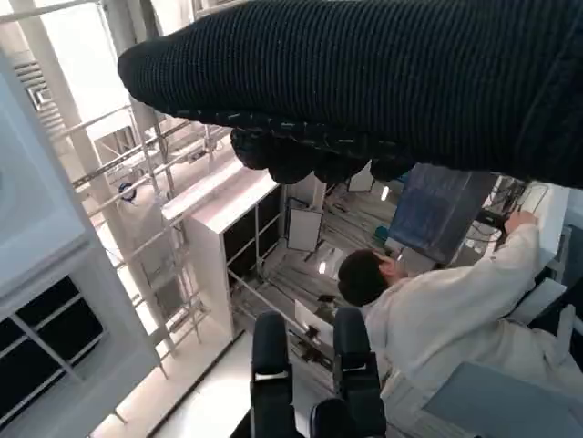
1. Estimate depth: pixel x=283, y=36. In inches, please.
3
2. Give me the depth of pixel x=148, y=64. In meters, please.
0.08
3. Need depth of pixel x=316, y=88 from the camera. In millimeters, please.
67
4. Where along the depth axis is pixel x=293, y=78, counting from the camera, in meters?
0.07
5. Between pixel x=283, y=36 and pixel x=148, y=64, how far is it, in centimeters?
3
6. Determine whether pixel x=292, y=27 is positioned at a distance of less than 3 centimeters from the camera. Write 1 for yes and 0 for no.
0
